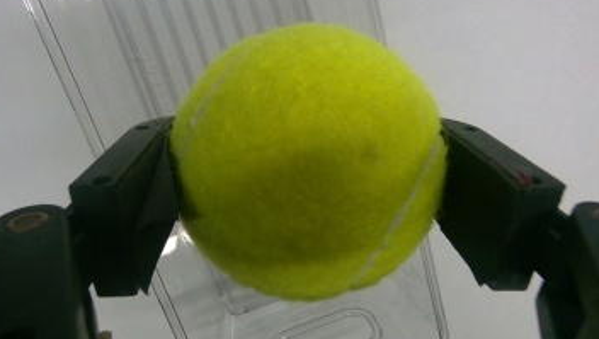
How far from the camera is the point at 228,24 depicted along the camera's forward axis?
6.98 inches

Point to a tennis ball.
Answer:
[308,160]

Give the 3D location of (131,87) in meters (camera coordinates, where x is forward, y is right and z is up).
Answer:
(0.176, -0.081, 0.040)

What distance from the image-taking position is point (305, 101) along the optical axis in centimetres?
6.3

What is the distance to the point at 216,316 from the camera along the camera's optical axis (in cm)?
21.3

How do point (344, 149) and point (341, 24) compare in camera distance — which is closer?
point (344, 149)

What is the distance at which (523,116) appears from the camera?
22.1 centimetres

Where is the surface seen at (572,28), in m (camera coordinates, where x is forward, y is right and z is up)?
(0.213, 0.155, 0.080)

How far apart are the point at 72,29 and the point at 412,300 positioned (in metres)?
0.241

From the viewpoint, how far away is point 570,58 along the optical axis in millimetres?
218

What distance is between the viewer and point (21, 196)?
0.177 metres

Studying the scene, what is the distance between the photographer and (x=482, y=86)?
21.1 centimetres

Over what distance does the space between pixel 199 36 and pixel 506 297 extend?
250 mm

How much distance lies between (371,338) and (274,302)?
70 mm

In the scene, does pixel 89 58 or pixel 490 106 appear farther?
pixel 490 106

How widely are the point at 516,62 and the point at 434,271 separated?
0.435 feet

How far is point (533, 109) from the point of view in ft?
0.727
